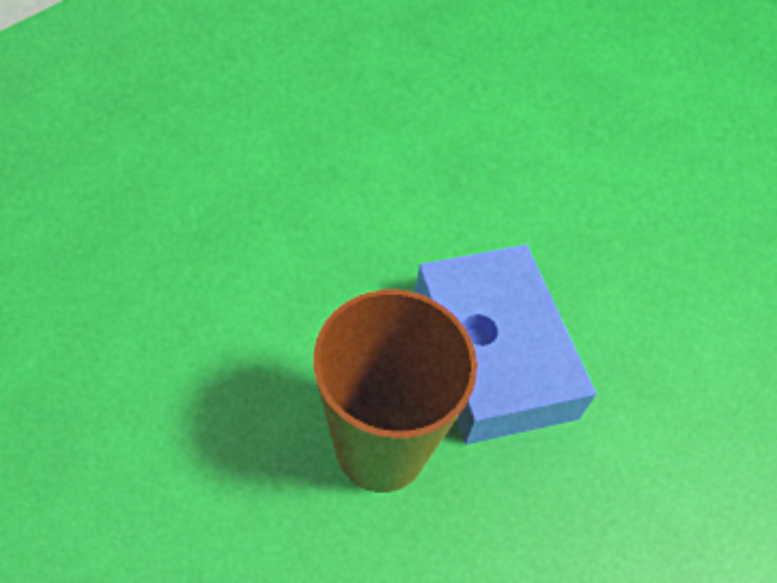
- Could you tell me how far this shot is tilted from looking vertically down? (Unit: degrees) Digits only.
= 32
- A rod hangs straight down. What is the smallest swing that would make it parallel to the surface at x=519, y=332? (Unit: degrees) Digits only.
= 90
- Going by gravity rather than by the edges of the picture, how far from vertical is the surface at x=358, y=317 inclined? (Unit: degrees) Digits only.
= 7
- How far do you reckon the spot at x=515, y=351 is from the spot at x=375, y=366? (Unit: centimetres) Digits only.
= 8.7
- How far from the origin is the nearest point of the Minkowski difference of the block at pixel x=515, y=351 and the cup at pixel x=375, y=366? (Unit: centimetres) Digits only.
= 1.9
